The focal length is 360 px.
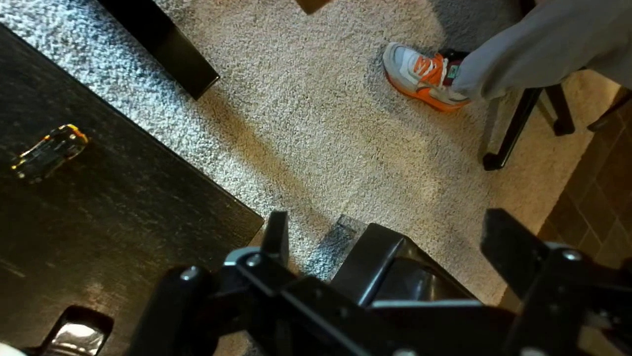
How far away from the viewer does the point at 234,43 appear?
850mm

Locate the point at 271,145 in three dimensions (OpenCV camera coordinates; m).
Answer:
(-0.119, -0.090, 0.921)

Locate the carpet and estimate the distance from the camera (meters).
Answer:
[296, 123], 0.941 meters

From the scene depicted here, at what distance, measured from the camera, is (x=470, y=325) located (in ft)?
0.289

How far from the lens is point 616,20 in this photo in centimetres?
68.5

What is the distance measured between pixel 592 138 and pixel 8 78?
1.811m

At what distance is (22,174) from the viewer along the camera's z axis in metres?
0.378

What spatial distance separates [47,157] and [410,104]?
92.2 centimetres

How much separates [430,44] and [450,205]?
0.516m

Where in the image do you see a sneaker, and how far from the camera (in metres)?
[424,74], 0.980 metres

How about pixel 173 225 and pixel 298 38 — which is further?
pixel 298 38

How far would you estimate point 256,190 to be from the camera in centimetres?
92.0

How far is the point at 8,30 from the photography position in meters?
0.362

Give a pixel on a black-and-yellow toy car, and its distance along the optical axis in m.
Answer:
[49,151], 0.384 m

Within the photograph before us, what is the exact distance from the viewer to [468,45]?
115.3 cm

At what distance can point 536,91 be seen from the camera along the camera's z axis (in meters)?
1.166

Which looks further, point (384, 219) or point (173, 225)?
point (384, 219)

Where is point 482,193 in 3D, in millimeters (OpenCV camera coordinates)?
(571, 44, 1263)

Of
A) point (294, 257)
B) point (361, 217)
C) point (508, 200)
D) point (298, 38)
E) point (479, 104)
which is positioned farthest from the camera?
point (508, 200)

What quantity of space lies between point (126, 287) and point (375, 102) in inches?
31.48

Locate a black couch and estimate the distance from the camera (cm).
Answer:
[414,278], 70.5 cm
